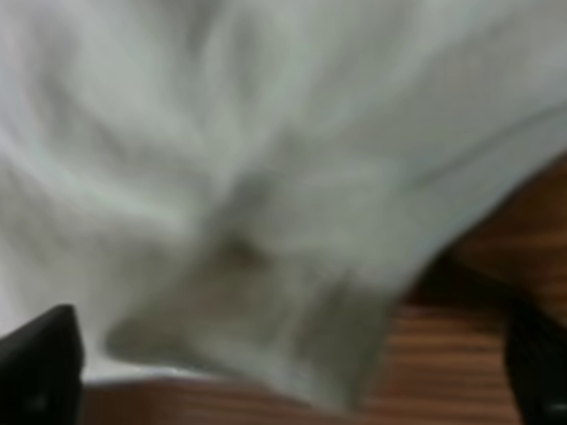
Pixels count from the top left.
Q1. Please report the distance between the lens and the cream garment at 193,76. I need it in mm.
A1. 88

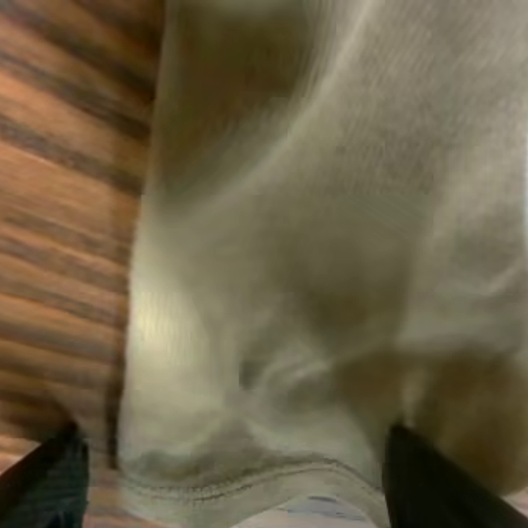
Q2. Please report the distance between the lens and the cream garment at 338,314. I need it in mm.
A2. 84

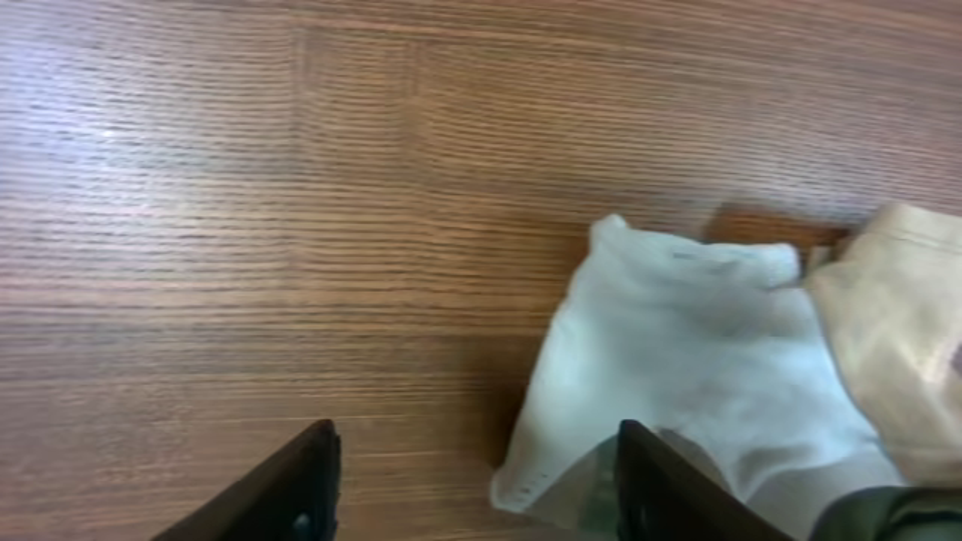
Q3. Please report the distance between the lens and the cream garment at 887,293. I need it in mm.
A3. 179

